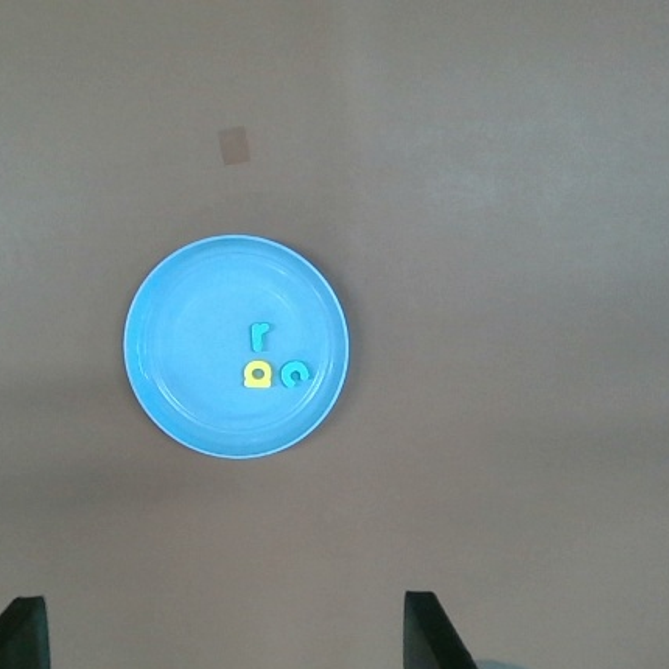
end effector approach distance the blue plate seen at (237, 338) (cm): 38.7
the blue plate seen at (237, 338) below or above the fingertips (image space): above
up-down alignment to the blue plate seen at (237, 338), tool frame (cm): 6.6 up
